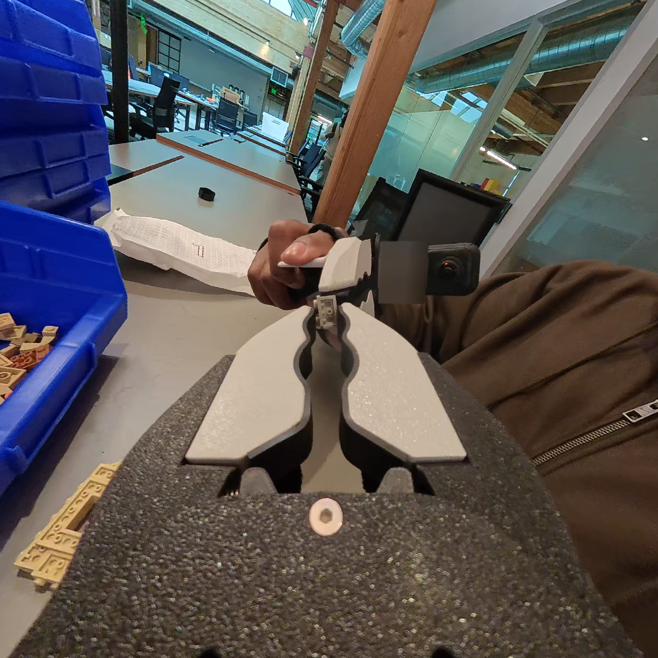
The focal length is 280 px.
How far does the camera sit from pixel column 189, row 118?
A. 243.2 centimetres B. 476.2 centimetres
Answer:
B. 476.2 centimetres
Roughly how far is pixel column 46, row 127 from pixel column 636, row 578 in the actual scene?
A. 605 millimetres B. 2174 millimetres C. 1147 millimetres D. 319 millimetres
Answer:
A. 605 millimetres
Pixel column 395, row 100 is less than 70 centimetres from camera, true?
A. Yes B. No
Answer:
B. No
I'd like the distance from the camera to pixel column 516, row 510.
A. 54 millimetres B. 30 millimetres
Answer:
A. 54 millimetres
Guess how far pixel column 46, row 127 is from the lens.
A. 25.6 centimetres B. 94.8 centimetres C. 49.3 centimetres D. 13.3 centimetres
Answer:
A. 25.6 centimetres
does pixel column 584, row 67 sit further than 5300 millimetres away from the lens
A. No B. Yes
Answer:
A. No
